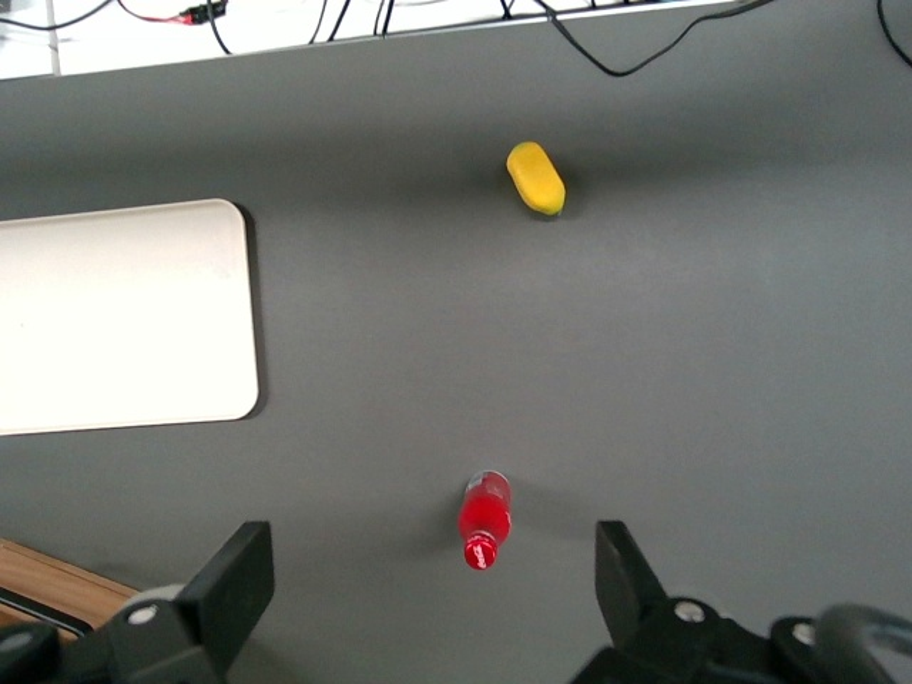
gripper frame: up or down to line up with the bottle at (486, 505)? down
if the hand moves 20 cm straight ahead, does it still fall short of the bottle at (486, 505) Yes
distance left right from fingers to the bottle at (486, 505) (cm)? right 3.1
